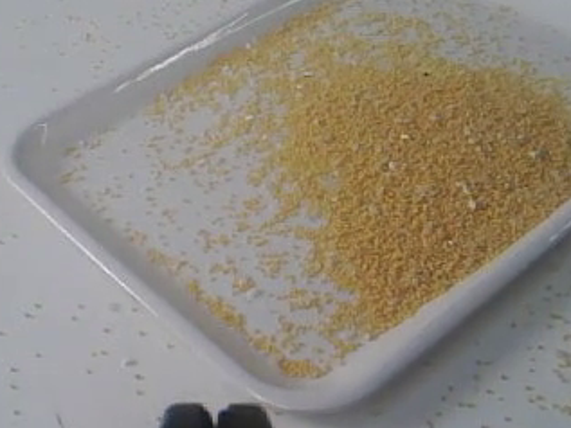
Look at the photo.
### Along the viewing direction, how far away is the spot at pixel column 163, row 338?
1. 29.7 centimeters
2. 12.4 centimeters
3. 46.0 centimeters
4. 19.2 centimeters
1.

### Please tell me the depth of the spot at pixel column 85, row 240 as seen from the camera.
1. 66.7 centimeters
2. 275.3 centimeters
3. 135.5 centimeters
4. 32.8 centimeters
4.

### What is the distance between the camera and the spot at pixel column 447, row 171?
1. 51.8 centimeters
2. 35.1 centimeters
2.

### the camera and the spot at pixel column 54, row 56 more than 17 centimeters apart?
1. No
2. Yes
2.

